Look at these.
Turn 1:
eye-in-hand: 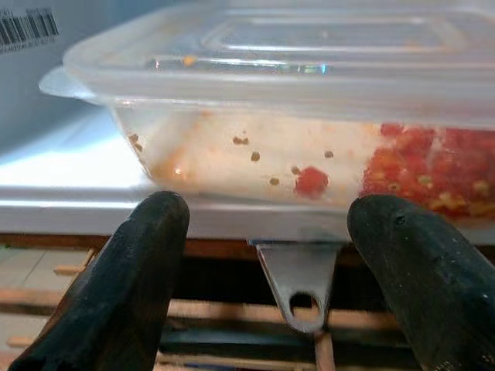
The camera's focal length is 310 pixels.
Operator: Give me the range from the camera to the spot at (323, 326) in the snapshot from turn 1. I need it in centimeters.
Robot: 11.4
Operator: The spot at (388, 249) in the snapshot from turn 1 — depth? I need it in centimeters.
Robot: 7.8
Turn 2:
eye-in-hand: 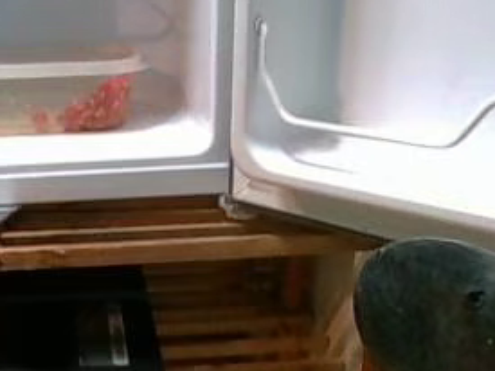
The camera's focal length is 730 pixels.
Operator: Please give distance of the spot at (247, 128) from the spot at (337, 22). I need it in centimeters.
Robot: 7.5
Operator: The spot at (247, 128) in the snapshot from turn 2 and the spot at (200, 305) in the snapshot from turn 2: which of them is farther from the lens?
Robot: spot at (200, 305) in the snapshot from turn 2
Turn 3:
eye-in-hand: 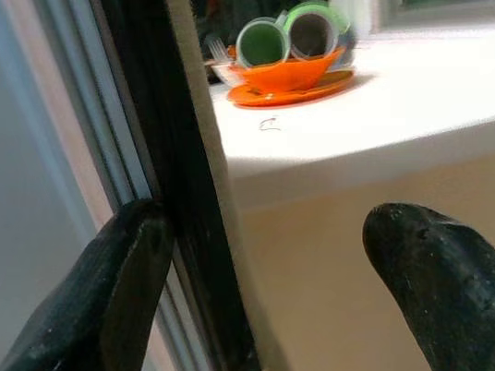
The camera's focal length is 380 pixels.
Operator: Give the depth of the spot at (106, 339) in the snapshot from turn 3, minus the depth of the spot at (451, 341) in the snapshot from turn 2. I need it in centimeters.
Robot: -2.5
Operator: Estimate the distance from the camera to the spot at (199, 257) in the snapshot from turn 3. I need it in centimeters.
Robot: 10.4
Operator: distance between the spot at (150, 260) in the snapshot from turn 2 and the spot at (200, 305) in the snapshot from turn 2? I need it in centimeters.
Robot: 26.6
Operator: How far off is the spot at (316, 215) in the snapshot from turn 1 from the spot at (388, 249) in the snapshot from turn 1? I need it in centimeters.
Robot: 4.8
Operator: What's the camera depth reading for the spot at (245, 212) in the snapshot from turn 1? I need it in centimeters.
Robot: 12.8
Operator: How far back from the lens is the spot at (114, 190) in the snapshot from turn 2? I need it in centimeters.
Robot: 51.1
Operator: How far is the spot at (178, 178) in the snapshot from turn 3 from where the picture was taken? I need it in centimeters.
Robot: 9.5
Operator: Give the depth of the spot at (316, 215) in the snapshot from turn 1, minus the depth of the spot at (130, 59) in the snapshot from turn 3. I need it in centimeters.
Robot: 4.2
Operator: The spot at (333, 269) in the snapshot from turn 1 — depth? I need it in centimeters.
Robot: 12.5
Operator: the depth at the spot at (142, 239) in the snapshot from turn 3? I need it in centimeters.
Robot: 7.9
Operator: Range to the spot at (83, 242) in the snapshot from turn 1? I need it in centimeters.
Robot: 15.4
